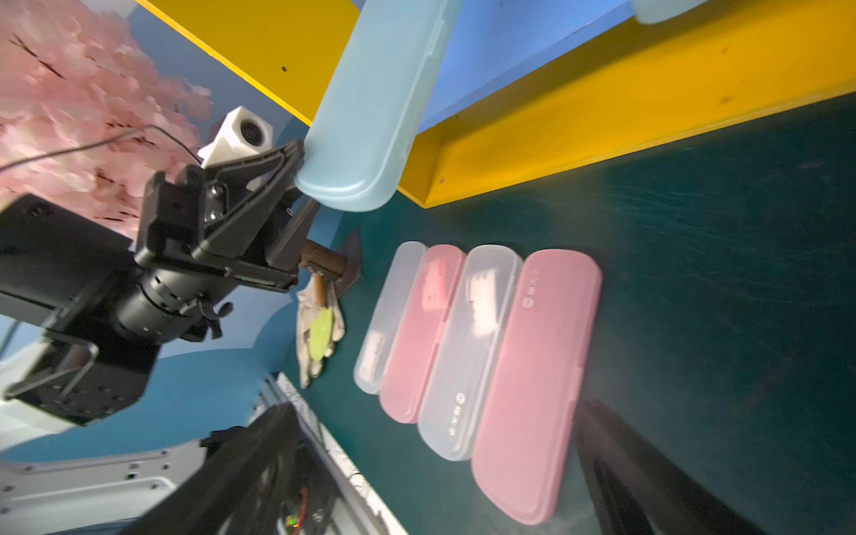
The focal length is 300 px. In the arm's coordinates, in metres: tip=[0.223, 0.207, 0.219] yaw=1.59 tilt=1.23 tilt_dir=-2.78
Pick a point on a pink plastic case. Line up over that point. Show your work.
Pink plastic case: pixel (527, 418)
Going straight down, the gripper lands at: (629, 459)
Gap right in the picture ≈ -0.066 m
Gap up in the picture ≈ 0.029 m
Picture right, in the arm's axes = (cos(yaw), sin(yaw)) = (cos(1.59), sin(1.59)) = (-0.019, 1.000)
Picture up, in the arm's axes = (-sin(yaw), cos(yaw)) = (-1.000, -0.019)
Move = gap right × picture right + gap up × picture up = -0.066 × (-0.019, 1.000) + 0.029 × (-1.000, -0.019) = (-0.028, -0.067) m
Goal = tip + move = (0.223, 0.207) + (-0.028, -0.067) = (0.195, 0.140) m
Length of the move = √((-0.028)² + (-0.067)²) = 0.073 m
Already lined up (within 0.02 m)? 0.073 ≥ 0.02, so no
